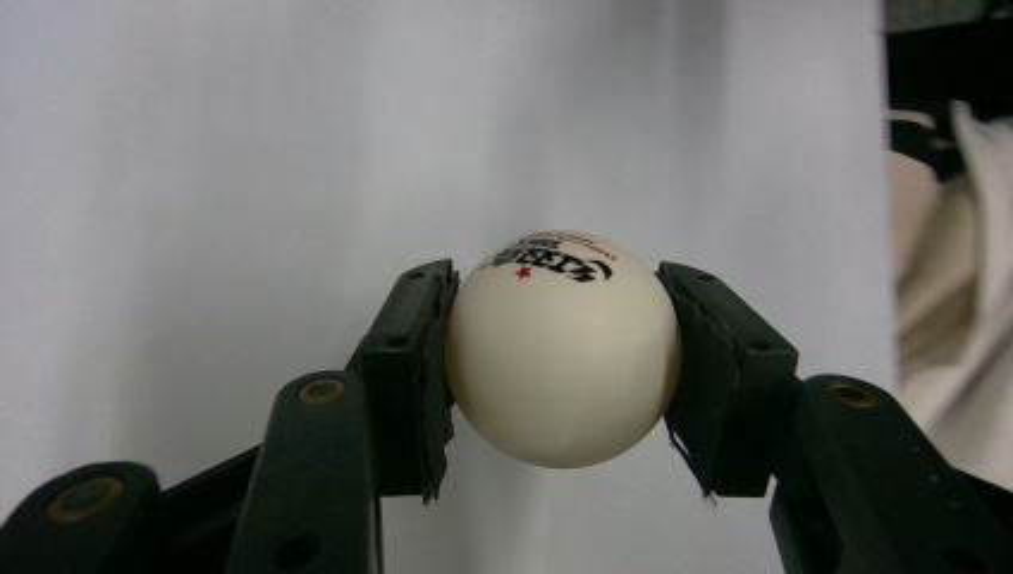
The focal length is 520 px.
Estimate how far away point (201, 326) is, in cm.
14.0
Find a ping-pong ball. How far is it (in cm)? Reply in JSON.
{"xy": [560, 345], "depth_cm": 6.3}
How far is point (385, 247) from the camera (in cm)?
14.9
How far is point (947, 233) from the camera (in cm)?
21.7
